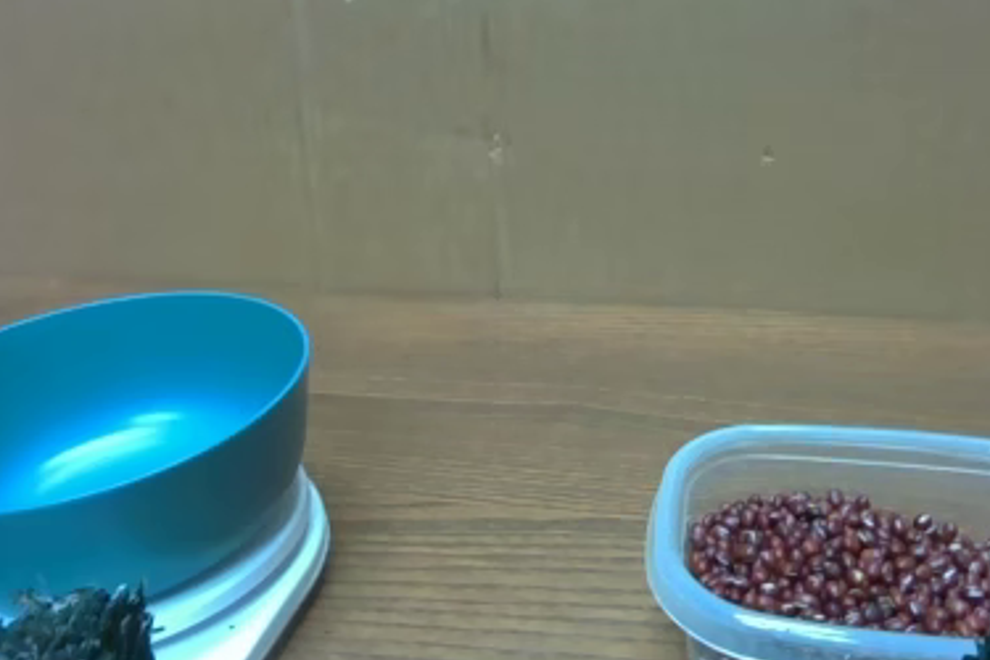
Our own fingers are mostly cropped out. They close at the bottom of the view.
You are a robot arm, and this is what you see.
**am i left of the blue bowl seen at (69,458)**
no

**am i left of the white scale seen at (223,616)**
no

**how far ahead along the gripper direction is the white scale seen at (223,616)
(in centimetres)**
17.4cm forward.

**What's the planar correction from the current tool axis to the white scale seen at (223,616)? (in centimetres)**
Shift 13.3cm left and 16.5cm down.

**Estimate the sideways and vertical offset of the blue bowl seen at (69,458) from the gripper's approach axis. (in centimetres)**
The gripper should go 22.9cm left and 14.6cm down.

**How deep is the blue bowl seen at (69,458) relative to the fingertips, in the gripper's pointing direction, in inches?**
Close to 9.9in.

